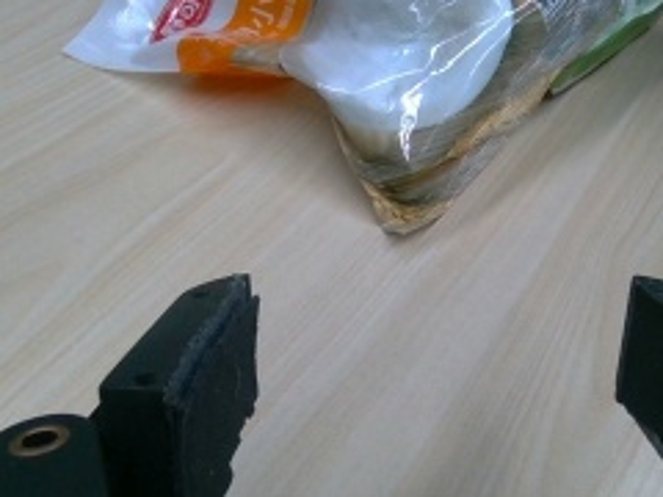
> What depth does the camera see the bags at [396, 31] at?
22.3 cm.
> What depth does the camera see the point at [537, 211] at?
22.1 cm.
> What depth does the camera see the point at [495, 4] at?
21.8 cm.
